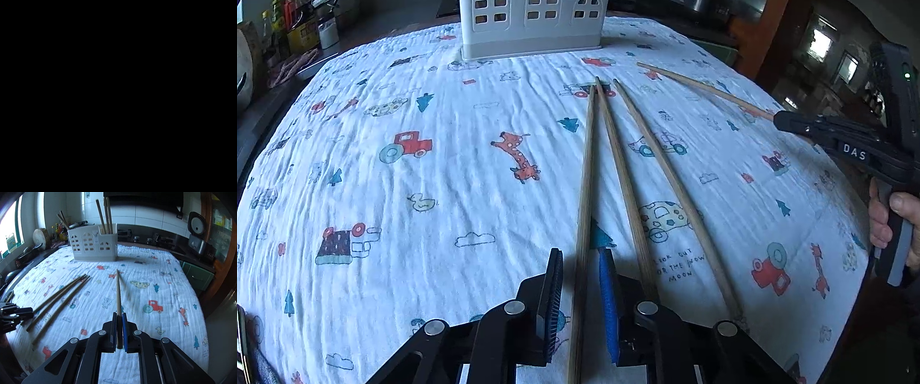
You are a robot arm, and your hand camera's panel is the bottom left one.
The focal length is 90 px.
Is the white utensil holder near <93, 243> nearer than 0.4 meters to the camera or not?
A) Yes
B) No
A
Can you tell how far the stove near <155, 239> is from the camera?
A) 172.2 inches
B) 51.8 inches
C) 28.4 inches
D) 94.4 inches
C
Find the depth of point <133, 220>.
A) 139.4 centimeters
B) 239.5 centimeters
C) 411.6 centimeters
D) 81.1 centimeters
D
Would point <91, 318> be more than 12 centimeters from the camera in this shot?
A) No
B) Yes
B
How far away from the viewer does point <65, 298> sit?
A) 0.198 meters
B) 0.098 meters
A
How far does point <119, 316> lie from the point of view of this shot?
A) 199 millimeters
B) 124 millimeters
B
